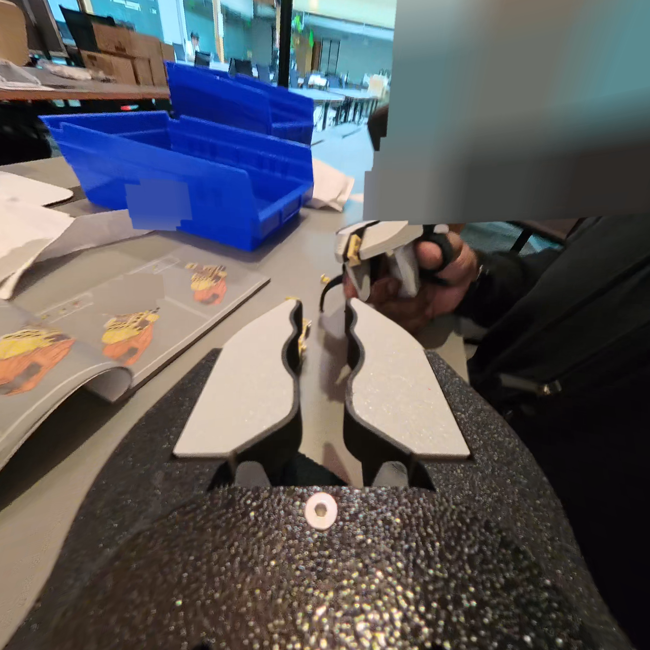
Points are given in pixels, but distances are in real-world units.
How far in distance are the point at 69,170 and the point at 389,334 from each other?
66.2 centimetres

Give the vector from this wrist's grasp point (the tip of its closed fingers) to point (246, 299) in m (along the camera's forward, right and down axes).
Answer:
(0.154, -0.084, -0.017)

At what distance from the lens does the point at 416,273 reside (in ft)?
0.677

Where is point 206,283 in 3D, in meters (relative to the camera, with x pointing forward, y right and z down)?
(0.302, -0.132, -0.046)

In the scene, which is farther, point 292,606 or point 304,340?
point 304,340

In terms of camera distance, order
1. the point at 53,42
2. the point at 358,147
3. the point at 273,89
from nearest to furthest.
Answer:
the point at 273,89 < the point at 358,147 < the point at 53,42

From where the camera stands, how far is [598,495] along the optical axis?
0.523 ft

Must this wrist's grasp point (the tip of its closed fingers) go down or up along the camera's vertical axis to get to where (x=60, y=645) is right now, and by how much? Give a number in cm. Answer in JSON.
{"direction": "down", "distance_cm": 5.3}

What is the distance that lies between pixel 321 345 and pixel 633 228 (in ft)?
0.807

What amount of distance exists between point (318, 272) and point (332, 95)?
6032mm

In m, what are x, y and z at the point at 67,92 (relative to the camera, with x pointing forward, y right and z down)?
(1.352, -1.278, -1.150)

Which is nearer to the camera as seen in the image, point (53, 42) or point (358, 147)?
point (358, 147)

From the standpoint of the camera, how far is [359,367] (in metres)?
0.086

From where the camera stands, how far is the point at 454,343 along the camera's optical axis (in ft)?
1.003

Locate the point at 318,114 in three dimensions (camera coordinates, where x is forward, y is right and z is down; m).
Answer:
(4.939, -0.126, -3.804)

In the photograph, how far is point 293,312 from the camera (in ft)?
0.373

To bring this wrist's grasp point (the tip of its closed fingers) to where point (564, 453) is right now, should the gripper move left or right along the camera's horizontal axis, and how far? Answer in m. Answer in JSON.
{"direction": "right", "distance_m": 0.162}

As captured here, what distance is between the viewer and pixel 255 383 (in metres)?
0.080

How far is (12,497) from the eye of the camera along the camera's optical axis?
146 millimetres

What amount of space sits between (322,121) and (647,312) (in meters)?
5.970

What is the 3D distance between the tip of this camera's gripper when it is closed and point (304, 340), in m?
0.126

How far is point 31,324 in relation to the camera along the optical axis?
0.187 m

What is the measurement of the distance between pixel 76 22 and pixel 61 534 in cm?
327.3

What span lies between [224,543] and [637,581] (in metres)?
0.207

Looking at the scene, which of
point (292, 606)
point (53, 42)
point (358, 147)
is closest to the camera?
point (292, 606)

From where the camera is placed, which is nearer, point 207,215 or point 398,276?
point 398,276

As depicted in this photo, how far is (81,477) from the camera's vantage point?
0.516 feet
